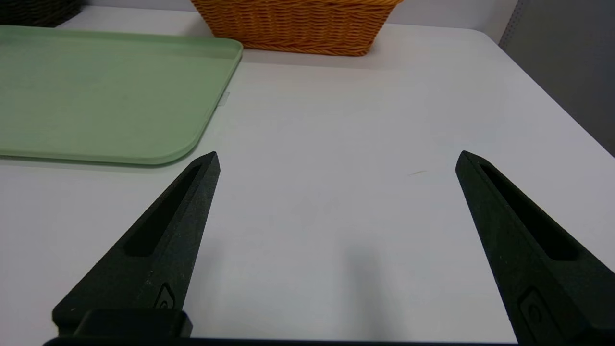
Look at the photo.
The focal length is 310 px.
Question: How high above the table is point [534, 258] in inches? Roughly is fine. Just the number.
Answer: 5

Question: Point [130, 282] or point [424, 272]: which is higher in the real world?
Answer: point [130, 282]

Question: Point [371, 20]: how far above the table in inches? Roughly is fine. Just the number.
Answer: 2

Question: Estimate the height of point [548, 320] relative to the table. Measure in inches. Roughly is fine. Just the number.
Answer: 4

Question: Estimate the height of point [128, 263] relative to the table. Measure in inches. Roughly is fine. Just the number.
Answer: 5

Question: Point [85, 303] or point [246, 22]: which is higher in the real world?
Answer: point [85, 303]

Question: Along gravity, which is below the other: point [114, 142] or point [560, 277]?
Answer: point [114, 142]

